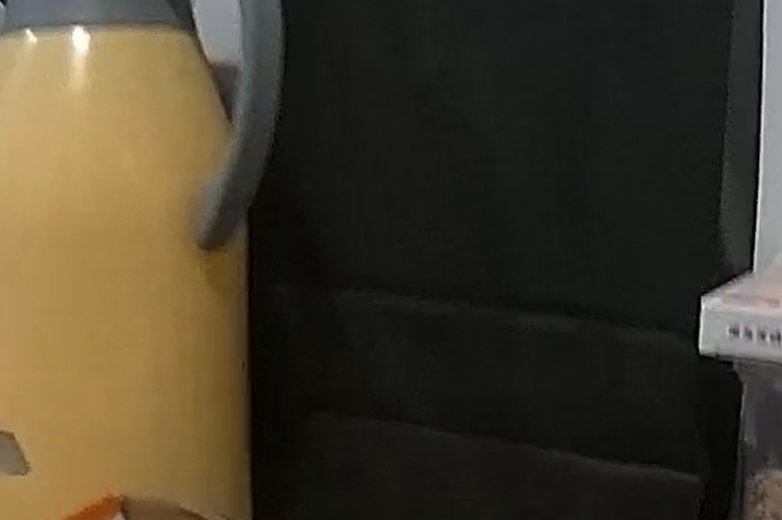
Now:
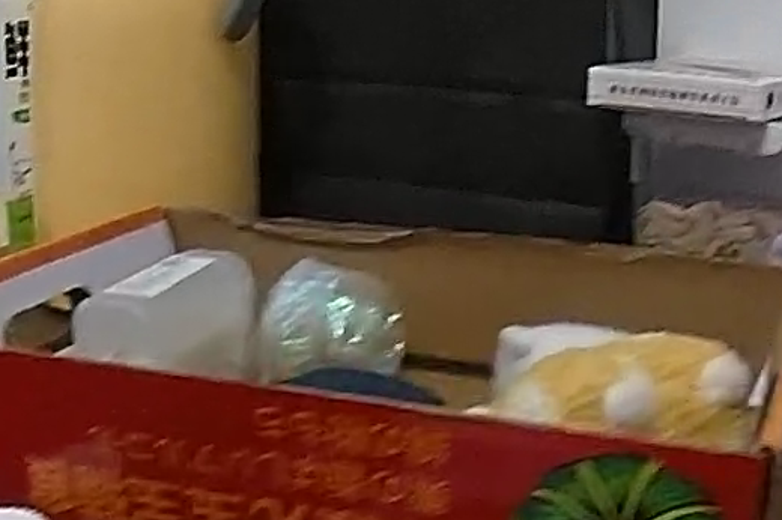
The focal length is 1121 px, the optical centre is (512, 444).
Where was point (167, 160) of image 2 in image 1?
[127, 403]
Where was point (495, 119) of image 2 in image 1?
[561, 353]
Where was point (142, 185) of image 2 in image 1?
[92, 442]
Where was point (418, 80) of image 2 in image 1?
[457, 295]
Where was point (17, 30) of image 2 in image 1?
out of view
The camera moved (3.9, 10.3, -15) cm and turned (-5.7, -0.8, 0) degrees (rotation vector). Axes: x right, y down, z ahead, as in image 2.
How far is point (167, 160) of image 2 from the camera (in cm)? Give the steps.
Same point in image 1: (127, 403)
Lens distortion: too large to triangulate
Depth: about 59.4 cm
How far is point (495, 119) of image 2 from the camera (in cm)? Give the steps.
Same point in image 1: (561, 353)
Lens distortion: too large to triangulate
Depth: about 65.2 cm
